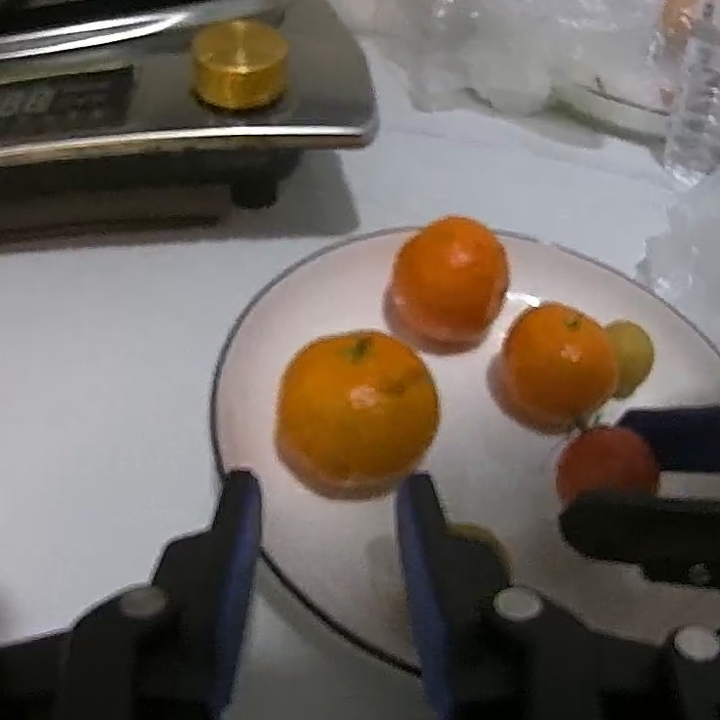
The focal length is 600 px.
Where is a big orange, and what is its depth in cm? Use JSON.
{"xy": [359, 416], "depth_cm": 14.6}
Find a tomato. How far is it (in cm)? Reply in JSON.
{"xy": [605, 465], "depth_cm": 13.2}
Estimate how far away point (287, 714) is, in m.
0.126
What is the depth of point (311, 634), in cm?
14.2
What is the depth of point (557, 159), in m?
0.374
